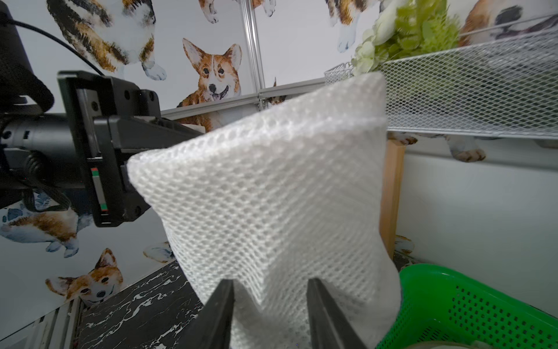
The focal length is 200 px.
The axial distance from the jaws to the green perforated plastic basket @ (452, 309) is 15 cm.
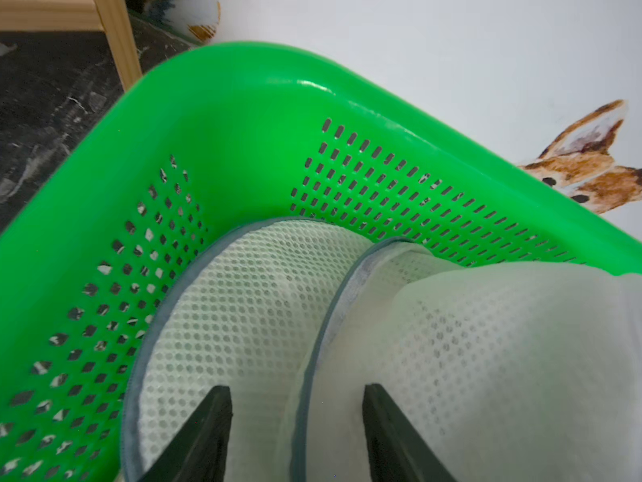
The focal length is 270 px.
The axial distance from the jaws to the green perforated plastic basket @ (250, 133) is 9 cm.
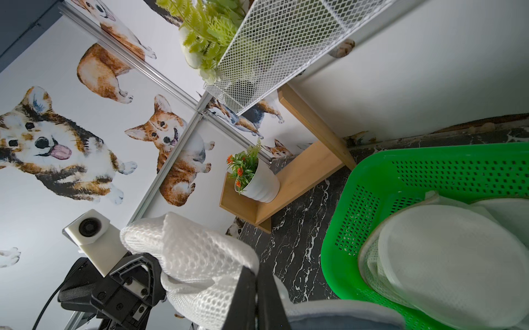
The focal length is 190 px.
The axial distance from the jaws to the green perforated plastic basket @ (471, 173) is 19 cm.
